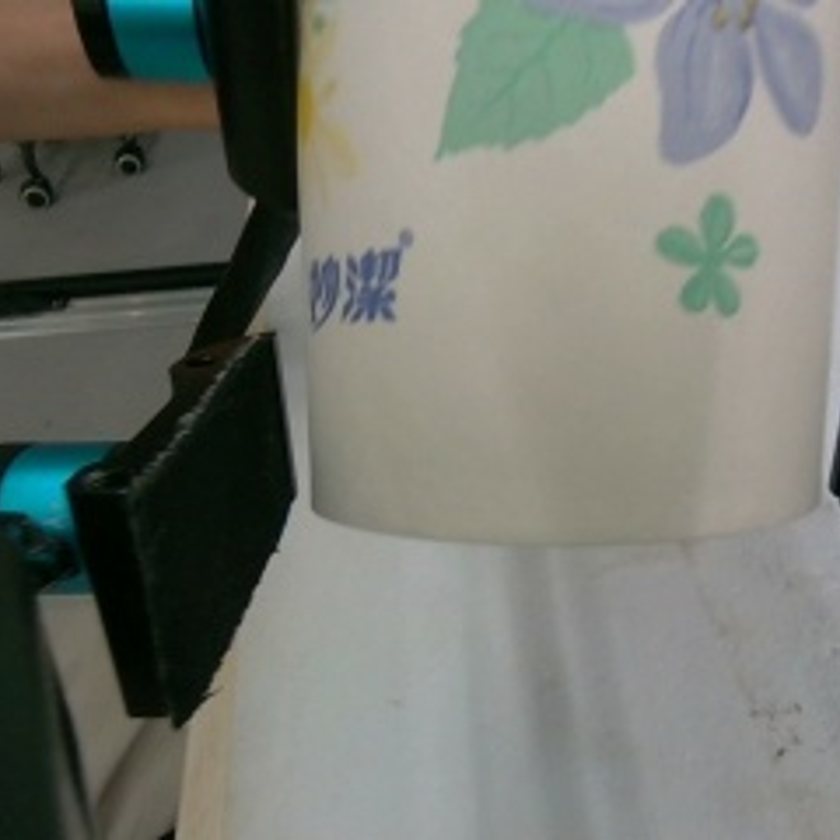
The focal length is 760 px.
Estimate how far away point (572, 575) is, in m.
0.237
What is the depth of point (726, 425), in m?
0.078
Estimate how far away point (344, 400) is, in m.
0.085
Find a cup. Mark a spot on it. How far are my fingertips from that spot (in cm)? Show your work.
Where the fingertips would meet: at (563, 463), depth ≈ 11.2 cm
Cup: at (572, 152), depth ≈ 7.2 cm
Ahead = object depth − fingertip depth = 7.2 − 11.2 = -4.0 cm
Right of the fingertips ≈ -0.2 cm
Down from the fingertips ≈ -3.2 cm
Distance = √(ahead² + right² + down²) = √((-4.0)² + (-0.2)² + (-3.2)²) = 5.1 cm
